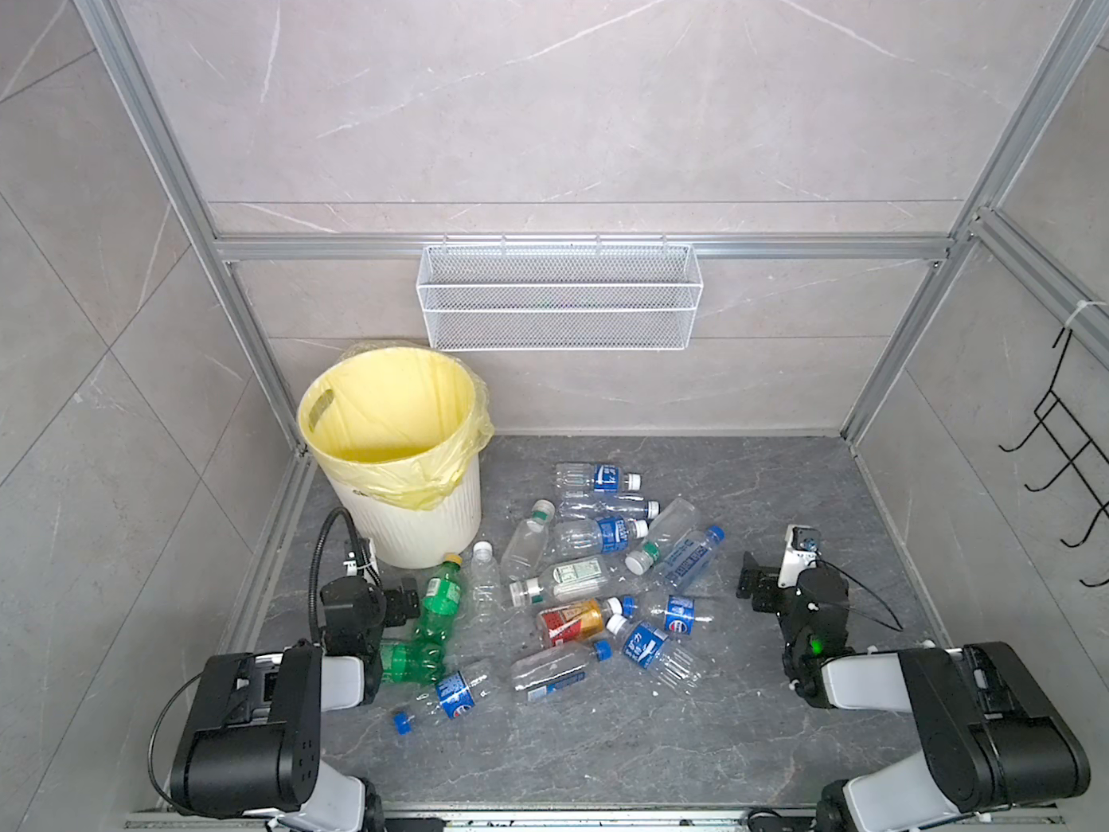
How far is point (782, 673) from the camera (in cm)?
90.4
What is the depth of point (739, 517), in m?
1.097
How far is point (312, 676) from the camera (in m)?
0.501
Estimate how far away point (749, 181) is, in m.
0.874
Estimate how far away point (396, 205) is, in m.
0.894
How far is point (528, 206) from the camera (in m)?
0.900
